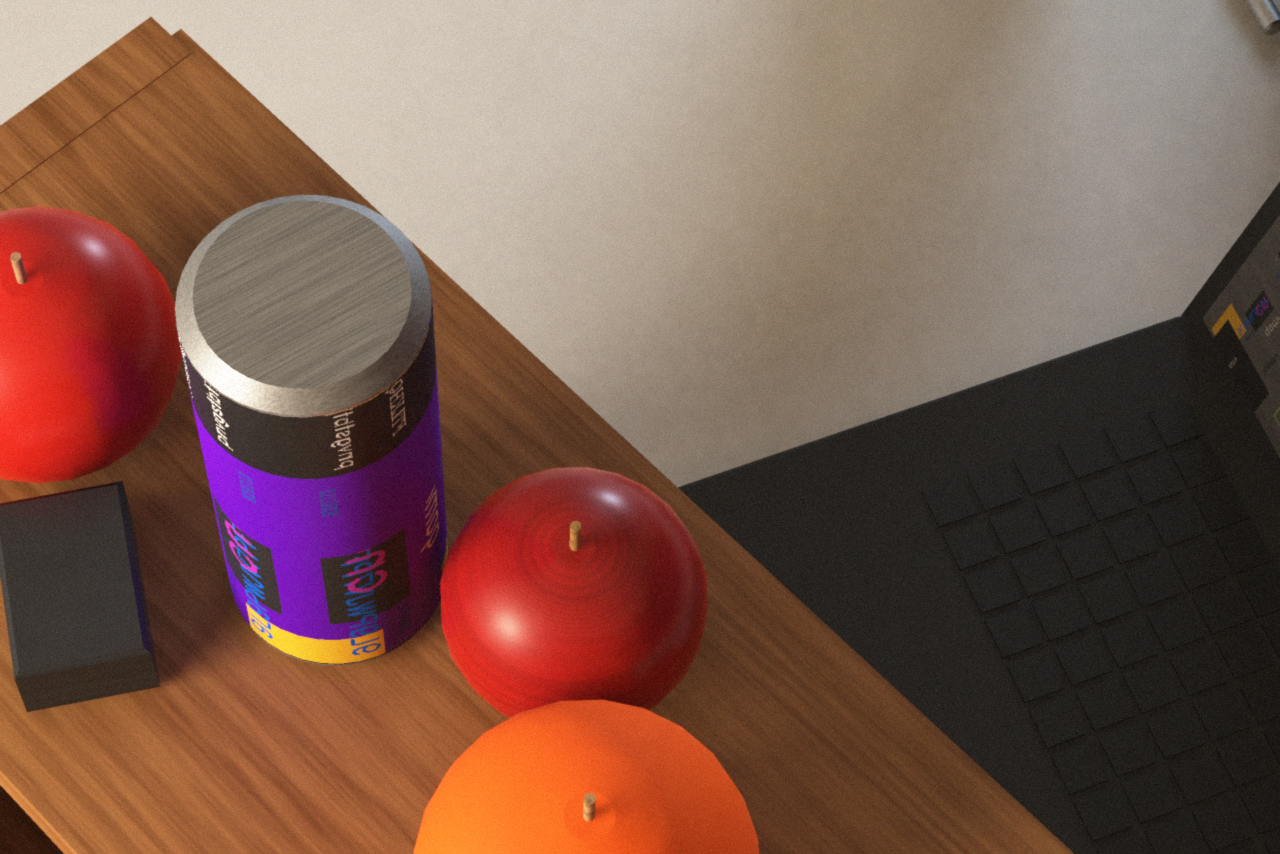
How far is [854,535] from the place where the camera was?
1.149m

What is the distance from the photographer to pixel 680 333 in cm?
120.2

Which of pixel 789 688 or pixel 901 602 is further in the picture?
pixel 901 602

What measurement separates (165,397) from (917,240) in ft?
1.760

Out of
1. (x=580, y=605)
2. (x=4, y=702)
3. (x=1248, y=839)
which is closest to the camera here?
(x=580, y=605)

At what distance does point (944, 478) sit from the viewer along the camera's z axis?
116.1cm

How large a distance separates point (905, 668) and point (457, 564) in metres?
0.444

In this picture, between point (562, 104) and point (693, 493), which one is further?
point (562, 104)

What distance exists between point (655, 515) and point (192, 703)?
123 mm

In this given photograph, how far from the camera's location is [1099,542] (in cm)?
114.9

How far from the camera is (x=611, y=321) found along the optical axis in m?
1.204

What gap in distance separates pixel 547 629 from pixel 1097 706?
47.0 centimetres

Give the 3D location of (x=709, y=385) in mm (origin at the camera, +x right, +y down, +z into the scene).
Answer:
(27, -16, 1191)

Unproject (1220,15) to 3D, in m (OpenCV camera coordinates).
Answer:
(0.241, -0.171, 1.281)

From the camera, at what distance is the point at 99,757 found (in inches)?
28.69

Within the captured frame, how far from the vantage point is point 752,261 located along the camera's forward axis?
121.8cm

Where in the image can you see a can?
(319, 423)

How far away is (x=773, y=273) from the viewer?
1.216 meters
